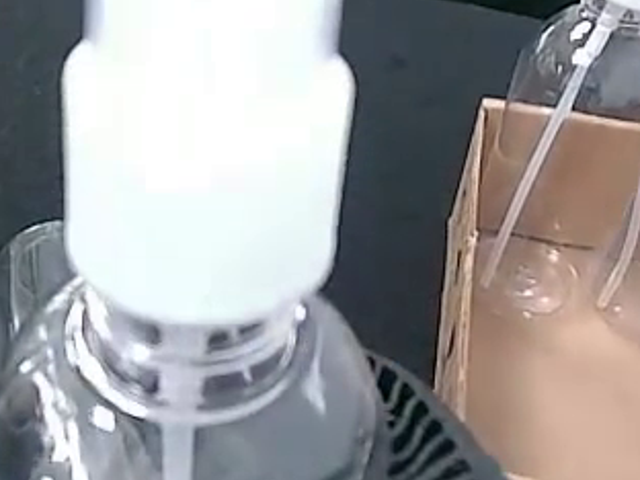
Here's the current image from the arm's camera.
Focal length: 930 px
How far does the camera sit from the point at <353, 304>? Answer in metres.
Approximately 0.284 m.
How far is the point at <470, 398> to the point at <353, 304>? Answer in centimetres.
Just about 4.4 cm.
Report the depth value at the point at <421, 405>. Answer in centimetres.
I'd estimate 11.2 cm.
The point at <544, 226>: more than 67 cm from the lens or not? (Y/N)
N
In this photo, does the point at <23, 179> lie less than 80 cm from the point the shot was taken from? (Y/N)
Y
